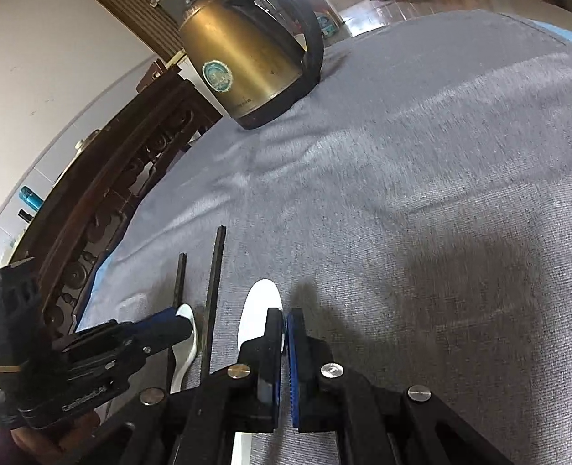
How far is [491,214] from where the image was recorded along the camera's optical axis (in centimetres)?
11.4

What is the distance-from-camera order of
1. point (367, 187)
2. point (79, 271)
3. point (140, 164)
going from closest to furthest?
point (367, 187)
point (79, 271)
point (140, 164)

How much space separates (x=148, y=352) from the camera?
0.533 ft

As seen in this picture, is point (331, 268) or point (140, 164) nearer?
point (331, 268)

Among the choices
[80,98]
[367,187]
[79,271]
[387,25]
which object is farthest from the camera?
[80,98]

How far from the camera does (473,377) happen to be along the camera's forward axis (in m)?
0.081

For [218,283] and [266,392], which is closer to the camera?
[266,392]

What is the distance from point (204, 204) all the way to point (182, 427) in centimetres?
29.7

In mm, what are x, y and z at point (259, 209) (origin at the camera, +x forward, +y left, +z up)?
(246, 23, 20)

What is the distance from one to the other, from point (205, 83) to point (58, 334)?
0.540 metres

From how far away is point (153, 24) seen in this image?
6.408ft

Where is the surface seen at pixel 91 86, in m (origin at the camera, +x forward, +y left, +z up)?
(1.422, 1.352, 1.044)

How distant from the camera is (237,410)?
0.067 m

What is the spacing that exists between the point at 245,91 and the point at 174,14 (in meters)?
2.925

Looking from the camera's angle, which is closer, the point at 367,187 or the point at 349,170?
the point at 367,187

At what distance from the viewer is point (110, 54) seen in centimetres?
155.6

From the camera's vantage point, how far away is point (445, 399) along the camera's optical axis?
8.3 cm

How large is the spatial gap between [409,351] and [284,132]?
27.6cm

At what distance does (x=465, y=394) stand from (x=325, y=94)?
332 mm

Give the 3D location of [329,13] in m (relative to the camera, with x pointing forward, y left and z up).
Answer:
(3.152, -0.652, 3.215)

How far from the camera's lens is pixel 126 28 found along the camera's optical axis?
5.550 feet

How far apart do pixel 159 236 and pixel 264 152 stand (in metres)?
0.197

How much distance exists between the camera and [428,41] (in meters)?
0.255
